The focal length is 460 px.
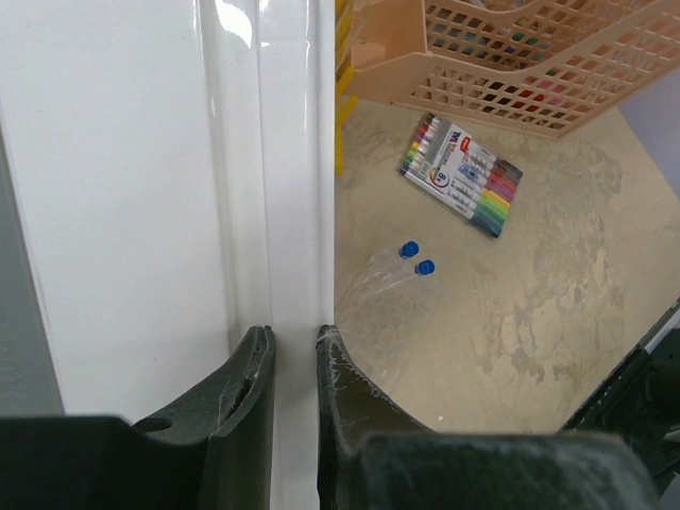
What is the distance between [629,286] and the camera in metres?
0.607

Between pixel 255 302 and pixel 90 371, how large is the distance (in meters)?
0.061

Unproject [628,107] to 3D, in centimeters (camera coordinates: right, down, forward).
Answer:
(43.9, -22.4, 70.9)

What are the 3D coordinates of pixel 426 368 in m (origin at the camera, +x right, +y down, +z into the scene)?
(0.088, 0.116, 0.470)

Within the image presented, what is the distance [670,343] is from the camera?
591 mm

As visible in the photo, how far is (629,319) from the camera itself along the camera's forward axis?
59.2 cm

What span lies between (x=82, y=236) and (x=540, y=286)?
0.527 meters

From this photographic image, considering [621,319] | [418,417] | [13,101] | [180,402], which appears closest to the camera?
[180,402]

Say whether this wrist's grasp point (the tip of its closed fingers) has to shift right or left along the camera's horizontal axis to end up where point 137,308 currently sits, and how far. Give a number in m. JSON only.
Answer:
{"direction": "left", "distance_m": 0.050}

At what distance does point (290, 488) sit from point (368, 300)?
0.328m

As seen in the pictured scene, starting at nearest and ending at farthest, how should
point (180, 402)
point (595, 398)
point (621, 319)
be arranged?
point (180, 402), point (595, 398), point (621, 319)

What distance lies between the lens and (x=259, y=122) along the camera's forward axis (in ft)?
0.396

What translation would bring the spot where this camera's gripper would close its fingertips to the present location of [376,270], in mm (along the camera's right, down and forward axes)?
(51, -10, 330)

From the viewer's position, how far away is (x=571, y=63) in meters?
0.485

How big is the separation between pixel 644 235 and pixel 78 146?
71.7 centimetres

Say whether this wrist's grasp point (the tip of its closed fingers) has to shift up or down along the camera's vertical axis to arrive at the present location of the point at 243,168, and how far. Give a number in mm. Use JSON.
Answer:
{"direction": "up", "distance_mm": 51}

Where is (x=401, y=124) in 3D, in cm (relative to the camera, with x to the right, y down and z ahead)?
(7.1, -15.3, 54.1)

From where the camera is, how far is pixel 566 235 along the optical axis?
59.0cm

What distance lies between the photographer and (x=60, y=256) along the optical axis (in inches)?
5.18

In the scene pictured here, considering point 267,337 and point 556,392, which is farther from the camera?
point 556,392

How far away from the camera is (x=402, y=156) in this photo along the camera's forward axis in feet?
1.736

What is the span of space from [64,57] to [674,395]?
63.8 centimetres

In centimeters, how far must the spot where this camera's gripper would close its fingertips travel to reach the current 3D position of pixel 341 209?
34.3

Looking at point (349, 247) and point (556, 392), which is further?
point (556, 392)

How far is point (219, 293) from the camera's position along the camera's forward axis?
14.2 cm

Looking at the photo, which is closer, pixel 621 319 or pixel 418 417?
pixel 418 417

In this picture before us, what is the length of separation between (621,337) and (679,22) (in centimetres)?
35.1
